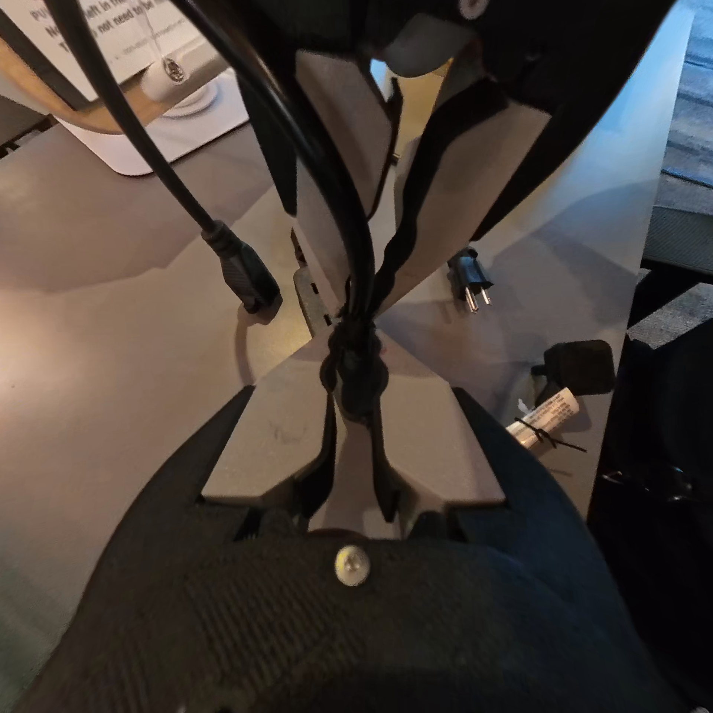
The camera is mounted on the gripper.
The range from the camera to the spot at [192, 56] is two hundred four millimetres.
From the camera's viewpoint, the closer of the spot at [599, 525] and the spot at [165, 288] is the spot at [165, 288].
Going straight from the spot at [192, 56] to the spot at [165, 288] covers one hundred sixty millimetres.
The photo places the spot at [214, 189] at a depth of two hundred eighty-six millimetres.
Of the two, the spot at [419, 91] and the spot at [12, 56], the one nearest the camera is the spot at [12, 56].
